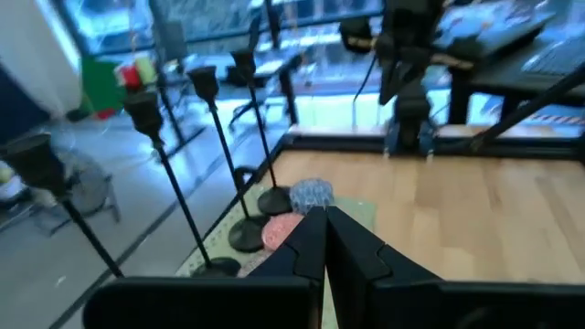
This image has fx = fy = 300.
Prompt: Seen from the camera, which is farther off, the surface at (371, 157) or the surface at (227, 45)?
Response: surface at (227, 45)

Prompt: So how far away from us is the surface at (58, 222) in this picture? [m]
Response: 2.26

Prompt: how far past the surface at (34, 225) is the surface at (271, 126), depth-wise
[m]
Response: 0.92

Prompt: Work out how far the surface at (271, 126) is from the surface at (58, 222). [m]
Response: 2.03

Prompt: What's the distance from my viewpoint to the surface at (104, 182)? [m]
Response: 2.30

Prompt: Estimate how far from the lens the surface at (236, 96) is. [m]
Response: 4.08

Prompt: Could you work out the distance between the surface at (236, 96) and the surface at (104, 182)? [m]
Response: 2.20

Prompt: What's the spatial distance between the surface at (371, 157) and the surface at (34, 225)? [m]
Response: 2.75

